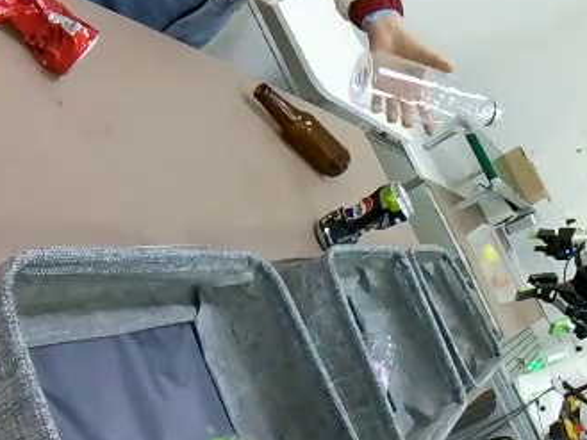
Along the viewing direction, how far away is the dark can at x=364, y=214 (centimetres)? Number only. Answer: 84.3
Guess how far the red can at x=31, y=13 is from the lens. I need it in centimetres. Number only. Answer: 51.4
Looking from the camera, how much further away is the spot at x=77, y=68 than the spot at x=84, y=319 (centimetres)? Number only. Answer: 16.7
How far into the scene is the spot at x=284, y=293, counting from the camera (centimetres)? Number only. Answer: 53.2
What's the straight distance from the red can at x=31, y=13 over to the spot at x=84, y=319 (centimetres)? Number only. Answer: 27.7
Out of the spot at x=147, y=291 and the spot at x=461, y=239, which one is the farther away? Answer: spot at x=461, y=239
